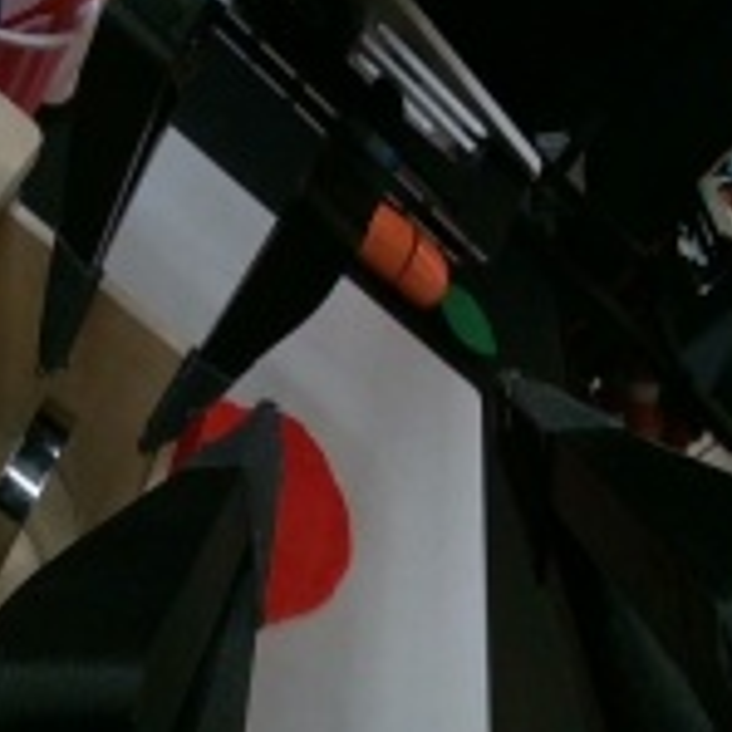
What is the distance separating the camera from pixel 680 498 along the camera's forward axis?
0.094 m

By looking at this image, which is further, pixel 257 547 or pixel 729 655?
pixel 257 547

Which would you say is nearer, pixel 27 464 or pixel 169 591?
pixel 169 591

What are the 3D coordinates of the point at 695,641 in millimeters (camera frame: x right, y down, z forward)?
(33, 21, 78)

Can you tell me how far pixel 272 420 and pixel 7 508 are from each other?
0.464ft

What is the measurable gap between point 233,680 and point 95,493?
0.203 metres

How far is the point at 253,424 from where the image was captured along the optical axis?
5.15 inches

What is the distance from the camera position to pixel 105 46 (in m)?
0.205

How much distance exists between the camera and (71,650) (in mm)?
75

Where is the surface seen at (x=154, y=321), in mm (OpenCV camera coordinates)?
(-76, -12, 276)

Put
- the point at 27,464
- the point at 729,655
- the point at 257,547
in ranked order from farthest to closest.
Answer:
the point at 27,464
the point at 257,547
the point at 729,655

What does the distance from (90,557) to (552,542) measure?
70 mm

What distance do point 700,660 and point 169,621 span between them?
0.175ft

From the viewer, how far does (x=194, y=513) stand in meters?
0.102

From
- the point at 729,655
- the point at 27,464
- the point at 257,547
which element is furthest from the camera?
the point at 27,464

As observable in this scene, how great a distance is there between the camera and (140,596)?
0.275ft

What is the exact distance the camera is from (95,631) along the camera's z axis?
7.8 centimetres

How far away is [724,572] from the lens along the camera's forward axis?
0.258ft

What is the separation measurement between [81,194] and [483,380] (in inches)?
16.55

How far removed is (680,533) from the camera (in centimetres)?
8.7

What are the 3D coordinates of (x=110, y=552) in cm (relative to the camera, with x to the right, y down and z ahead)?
(-3.0, 1.7, 9.2)

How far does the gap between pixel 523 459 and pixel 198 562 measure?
0.201 ft
